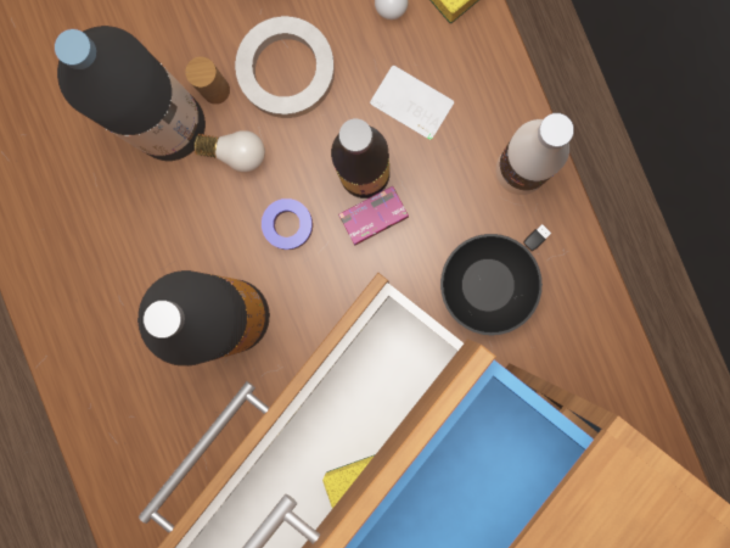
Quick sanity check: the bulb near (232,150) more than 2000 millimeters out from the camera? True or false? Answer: false
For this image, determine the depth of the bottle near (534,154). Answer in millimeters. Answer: I'd estimate 852 millimeters.
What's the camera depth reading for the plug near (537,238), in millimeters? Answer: The camera is 1014 millimeters from the plug near (537,238).
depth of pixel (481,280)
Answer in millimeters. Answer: I'd estimate 1019 millimeters.
